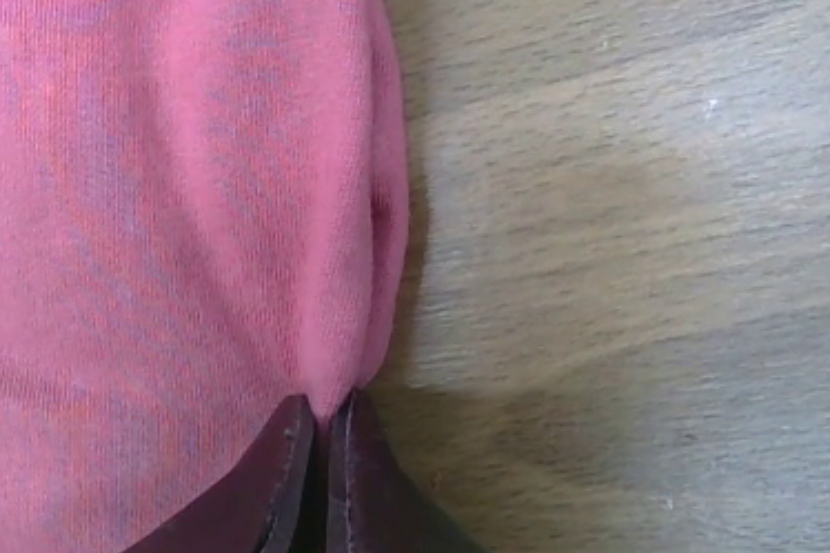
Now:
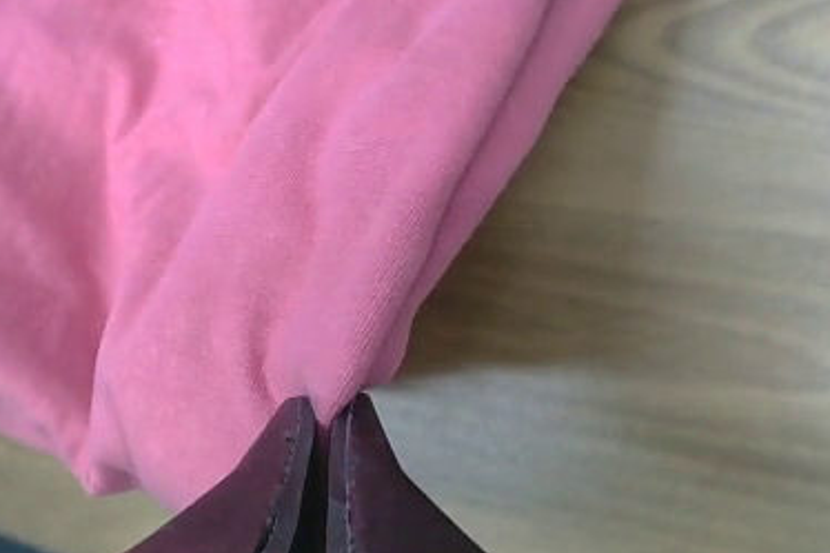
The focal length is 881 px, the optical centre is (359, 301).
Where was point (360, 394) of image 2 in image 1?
on the gripper
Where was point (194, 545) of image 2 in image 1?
on the gripper
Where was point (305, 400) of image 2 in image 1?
on the gripper
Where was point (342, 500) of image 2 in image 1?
on the gripper
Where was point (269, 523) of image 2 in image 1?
on the gripper
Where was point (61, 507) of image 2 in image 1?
out of view
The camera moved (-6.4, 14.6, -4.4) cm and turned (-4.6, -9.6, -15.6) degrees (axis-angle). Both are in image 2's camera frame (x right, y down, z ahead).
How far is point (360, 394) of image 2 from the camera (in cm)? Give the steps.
Same point in image 1: it moves with the camera, so can't triangulate
Depth by eye ≈ 14.1 cm
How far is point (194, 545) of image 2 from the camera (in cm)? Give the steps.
Same point in image 1: it moves with the camera, so can't triangulate
Depth by eye ≈ 8.3 cm
